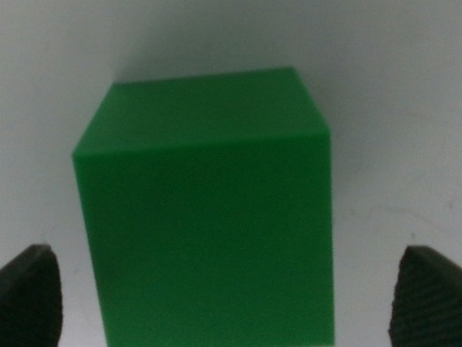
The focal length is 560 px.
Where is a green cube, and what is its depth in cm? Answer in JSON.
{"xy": [202, 154], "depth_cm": 10.4}
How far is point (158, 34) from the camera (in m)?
0.146
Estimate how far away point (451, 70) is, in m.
0.148
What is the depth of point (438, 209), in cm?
16.1
